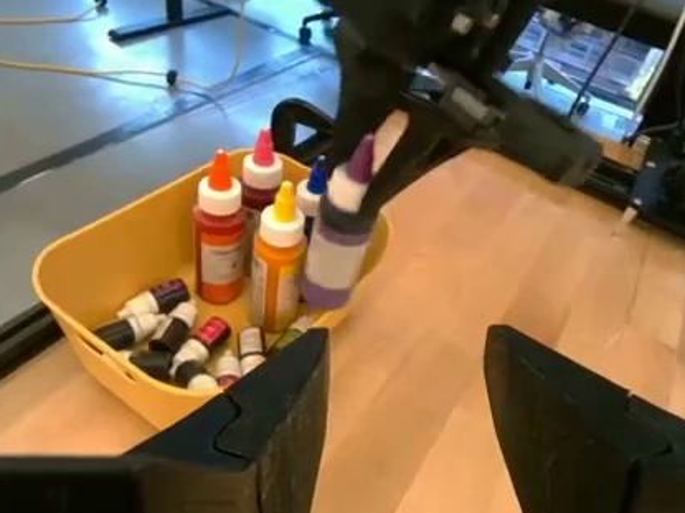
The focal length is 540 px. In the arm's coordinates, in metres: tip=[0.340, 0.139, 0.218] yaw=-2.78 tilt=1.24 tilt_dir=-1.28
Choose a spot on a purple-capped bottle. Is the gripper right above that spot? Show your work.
Purple-capped bottle: pixel (335, 238)
Going straight down, the gripper lands: below the image
Error right in the image ≈ -0.006 m
Error up in the image ≈ 0.172 m
Image right, in the arm's axes = (cos(yaw), sin(yaw)) = (cos(-2.78), sin(-2.78)) = (-0.935, -0.354)
Image up, in the arm's axes = (-sin(yaw), cos(yaw)) = (0.354, -0.935)
Move = error right * image right + error up * image up = -0.006 * (-0.935, -0.354) + 0.172 * (0.354, -0.935) = (0.066, -0.159) m
Goal = tip + move = (0.340, 0.139) + (0.066, -0.159) = (0.406, -0.020) m
Length of the move = sqrt(0.066^2 + (-0.159)^2) = 0.172 m
Lined up (within 0.02 m)? 0.172 >= 0.02, so no
